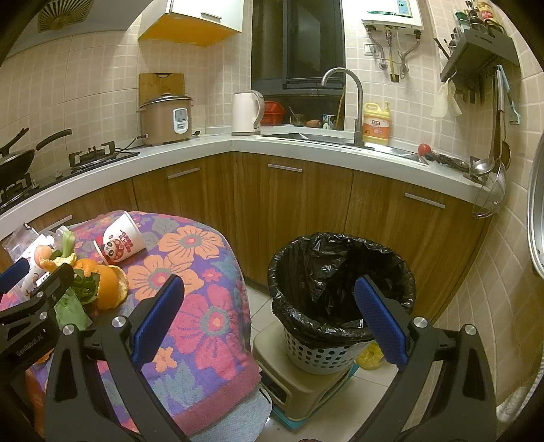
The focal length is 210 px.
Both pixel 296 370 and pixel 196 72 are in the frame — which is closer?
pixel 296 370

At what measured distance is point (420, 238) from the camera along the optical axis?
0.549 metres

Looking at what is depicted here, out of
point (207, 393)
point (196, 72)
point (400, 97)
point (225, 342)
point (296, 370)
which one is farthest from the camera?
point (196, 72)

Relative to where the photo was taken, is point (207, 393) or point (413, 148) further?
point (413, 148)

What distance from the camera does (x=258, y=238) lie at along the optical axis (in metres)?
0.976

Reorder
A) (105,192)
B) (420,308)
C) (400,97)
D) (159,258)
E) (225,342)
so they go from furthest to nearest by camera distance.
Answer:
(400,97) → (420,308) → (105,192) → (159,258) → (225,342)

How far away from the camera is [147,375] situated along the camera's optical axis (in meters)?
0.128

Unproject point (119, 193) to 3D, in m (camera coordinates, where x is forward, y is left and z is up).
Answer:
(0.510, 0.460, 0.084)

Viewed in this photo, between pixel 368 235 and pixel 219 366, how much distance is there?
63.4cm

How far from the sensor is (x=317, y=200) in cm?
72.2

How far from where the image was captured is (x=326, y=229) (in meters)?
0.747

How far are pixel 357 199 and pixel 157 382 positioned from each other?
2.201ft

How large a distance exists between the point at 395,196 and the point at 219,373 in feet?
2.049

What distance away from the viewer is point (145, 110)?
2.479ft

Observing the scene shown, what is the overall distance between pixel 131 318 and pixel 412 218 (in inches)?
27.24

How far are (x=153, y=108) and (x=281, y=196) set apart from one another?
0.715 m

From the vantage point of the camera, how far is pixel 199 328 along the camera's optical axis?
18.8cm

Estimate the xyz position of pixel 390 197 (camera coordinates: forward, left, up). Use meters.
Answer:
(0.566, -0.365, 0.074)

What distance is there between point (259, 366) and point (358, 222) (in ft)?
1.776

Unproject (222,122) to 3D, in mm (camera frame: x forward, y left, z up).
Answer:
(1234, 323, 644)

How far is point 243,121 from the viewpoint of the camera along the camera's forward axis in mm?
969

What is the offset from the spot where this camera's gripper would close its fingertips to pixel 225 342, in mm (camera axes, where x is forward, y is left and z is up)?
(49, 47, -83)

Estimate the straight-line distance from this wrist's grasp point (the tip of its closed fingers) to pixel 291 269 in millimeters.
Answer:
298

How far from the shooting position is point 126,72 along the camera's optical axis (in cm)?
71.5

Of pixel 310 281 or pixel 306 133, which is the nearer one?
pixel 310 281

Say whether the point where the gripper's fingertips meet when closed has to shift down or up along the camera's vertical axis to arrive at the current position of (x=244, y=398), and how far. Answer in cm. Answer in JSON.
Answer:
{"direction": "down", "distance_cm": 13.5}

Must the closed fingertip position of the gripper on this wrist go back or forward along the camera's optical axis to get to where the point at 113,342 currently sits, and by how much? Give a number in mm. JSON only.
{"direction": "back", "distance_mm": 79}
